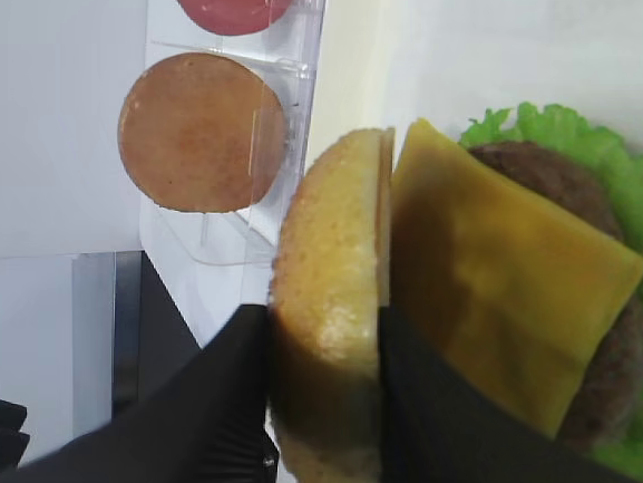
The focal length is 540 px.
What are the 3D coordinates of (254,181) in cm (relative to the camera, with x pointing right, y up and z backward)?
(-4.2, 3.7, -33.7)

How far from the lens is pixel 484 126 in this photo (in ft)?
0.573

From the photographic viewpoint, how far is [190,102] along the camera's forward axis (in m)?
0.307

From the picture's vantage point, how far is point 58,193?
733 mm

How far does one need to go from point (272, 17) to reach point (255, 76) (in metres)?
0.036

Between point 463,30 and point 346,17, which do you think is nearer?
point 463,30

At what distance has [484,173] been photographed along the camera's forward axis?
14.1cm

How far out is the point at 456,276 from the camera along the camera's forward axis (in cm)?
15.0

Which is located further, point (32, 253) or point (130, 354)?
point (130, 354)

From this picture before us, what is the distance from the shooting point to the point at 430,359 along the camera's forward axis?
0.094 meters

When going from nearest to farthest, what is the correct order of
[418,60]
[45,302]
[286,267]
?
[286,267] → [418,60] → [45,302]

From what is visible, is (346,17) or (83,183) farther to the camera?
(83,183)

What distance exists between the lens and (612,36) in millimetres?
156

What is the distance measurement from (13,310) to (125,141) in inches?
47.03

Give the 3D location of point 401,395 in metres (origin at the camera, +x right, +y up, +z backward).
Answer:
(0.013, -0.024, -0.088)

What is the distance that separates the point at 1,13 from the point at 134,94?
46.6cm

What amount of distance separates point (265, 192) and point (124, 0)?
1.579 ft

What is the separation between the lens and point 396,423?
9.3cm

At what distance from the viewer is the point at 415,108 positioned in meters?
0.235

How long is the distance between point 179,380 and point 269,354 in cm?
3.1

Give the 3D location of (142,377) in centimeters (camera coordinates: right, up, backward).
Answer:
(-28.2, -21.4, -87.2)

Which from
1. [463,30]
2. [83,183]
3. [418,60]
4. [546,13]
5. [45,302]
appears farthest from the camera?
[45,302]
